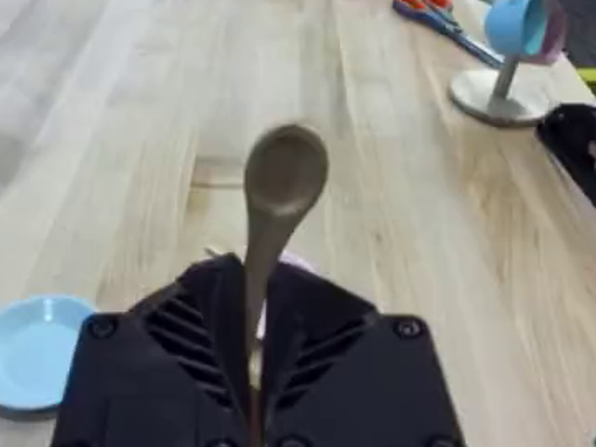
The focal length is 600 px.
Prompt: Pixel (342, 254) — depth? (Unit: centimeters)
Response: 43.3 cm

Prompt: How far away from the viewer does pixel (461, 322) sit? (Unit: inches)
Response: 15.7 in

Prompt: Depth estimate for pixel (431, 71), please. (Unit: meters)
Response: 0.674 m

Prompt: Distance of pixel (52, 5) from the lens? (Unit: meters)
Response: 0.696 m

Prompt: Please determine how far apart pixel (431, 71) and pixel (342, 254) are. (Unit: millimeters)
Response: 324 mm

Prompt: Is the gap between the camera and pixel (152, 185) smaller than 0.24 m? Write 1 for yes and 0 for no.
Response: 0

